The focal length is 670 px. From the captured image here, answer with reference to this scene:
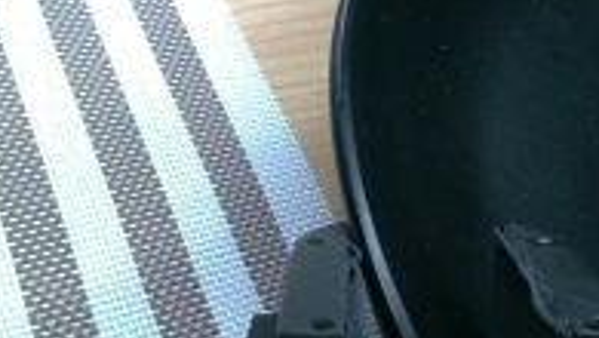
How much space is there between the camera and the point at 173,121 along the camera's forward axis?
0.562ft

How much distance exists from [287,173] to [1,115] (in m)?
0.066

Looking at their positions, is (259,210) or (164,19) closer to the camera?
(259,210)

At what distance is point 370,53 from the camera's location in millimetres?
140

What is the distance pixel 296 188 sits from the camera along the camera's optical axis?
0.168 m

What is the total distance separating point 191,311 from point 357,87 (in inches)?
2.32

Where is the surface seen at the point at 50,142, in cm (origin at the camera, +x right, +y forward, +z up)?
(-5.6, 15.9, 0.5)

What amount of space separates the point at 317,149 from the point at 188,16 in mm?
53

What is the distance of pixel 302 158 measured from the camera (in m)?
0.174

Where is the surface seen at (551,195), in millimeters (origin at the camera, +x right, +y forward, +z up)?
(63, 161, -6)

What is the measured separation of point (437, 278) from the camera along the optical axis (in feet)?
0.380

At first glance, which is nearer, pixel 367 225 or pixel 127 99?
pixel 367 225

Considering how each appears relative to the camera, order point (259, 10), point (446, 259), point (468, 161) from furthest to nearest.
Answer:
point (259, 10), point (468, 161), point (446, 259)

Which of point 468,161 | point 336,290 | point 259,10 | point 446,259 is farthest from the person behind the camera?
point 259,10

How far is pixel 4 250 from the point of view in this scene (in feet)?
0.465

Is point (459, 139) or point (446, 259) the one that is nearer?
point (446, 259)

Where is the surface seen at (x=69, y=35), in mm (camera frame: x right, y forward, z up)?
(-57, 179, 33)

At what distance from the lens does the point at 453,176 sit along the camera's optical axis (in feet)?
0.475

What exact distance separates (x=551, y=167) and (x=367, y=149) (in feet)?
0.237

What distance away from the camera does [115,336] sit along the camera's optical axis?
0.136m

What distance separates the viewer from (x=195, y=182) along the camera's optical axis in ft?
0.533

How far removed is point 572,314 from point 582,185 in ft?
0.341

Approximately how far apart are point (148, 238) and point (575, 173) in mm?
107
